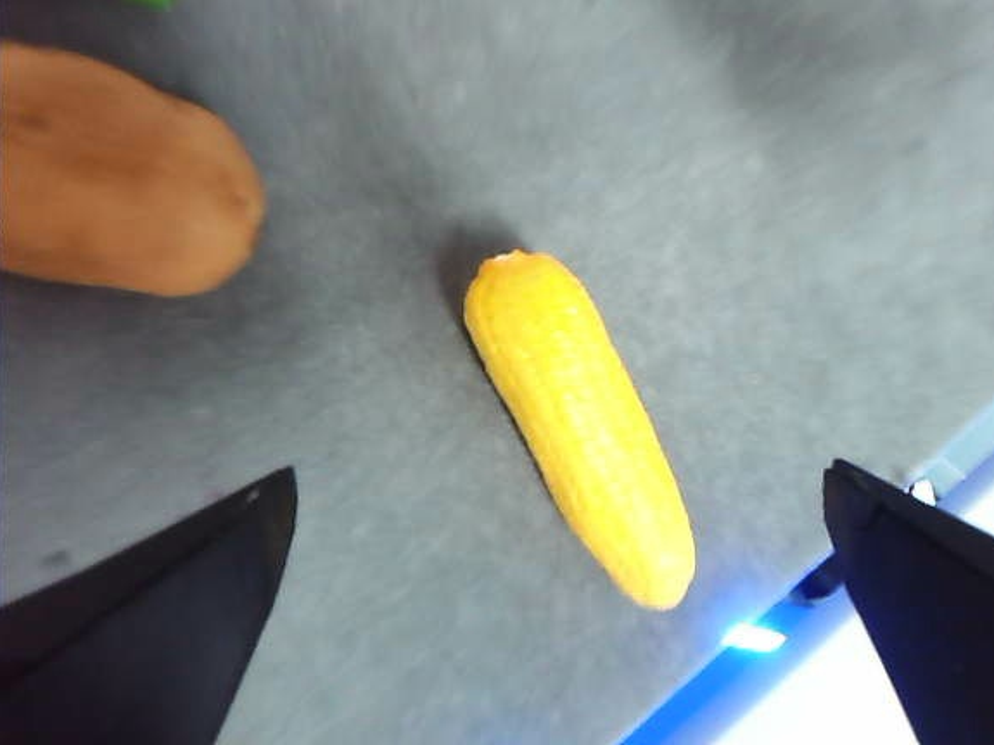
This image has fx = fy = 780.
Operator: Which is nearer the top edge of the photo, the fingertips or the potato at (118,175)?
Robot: The potato at (118,175)
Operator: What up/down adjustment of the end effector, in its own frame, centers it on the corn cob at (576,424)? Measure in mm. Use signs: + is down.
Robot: 46
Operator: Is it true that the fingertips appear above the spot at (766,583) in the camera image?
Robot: Yes
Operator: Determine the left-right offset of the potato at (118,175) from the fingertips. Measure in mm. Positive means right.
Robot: -111
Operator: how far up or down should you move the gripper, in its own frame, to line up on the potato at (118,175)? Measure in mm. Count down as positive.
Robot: -39
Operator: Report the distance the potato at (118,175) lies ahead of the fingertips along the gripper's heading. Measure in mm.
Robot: 84
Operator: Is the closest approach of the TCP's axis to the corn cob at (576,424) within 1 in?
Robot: No
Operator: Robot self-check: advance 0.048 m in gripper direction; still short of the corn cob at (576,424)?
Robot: Yes
